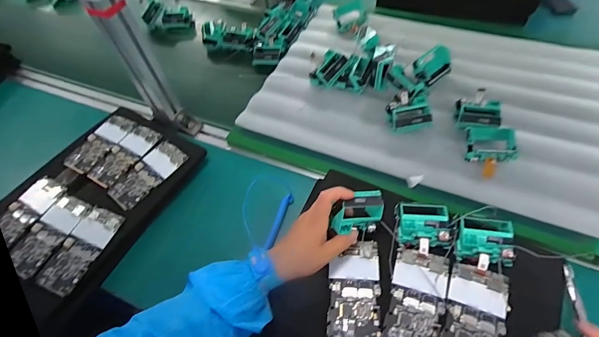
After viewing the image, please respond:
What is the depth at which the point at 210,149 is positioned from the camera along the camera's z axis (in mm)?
641

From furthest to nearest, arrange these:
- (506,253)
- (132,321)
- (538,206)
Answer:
(538,206)
(506,253)
(132,321)

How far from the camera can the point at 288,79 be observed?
0.698 m

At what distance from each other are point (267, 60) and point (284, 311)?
556mm

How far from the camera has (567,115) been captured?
0.608 meters

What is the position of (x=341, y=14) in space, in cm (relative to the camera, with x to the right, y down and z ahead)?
(9.5, -35.0, 76.9)

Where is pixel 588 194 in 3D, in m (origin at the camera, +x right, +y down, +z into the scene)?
(0.420, 0.038, 0.492)

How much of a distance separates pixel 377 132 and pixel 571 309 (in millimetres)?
368

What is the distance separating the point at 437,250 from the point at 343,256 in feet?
0.422

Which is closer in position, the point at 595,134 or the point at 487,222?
the point at 487,222

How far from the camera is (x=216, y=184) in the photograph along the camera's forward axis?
616mm

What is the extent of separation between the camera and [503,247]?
1.437 ft

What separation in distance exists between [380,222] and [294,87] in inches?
13.41

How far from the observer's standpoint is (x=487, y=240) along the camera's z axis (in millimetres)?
444

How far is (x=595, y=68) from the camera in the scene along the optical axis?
64.9 centimetres

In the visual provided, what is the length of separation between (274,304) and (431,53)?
0.524 meters

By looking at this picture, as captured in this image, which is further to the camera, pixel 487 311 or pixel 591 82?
pixel 591 82

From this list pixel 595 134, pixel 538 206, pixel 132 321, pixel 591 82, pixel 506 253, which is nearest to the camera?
pixel 132 321

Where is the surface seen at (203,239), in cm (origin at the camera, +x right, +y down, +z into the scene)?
(-17.3, 12.9, 61.2)

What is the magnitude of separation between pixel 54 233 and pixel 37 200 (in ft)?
0.264

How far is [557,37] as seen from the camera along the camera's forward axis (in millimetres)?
853

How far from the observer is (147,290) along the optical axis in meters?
0.563

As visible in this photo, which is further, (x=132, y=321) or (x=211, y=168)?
(x=211, y=168)
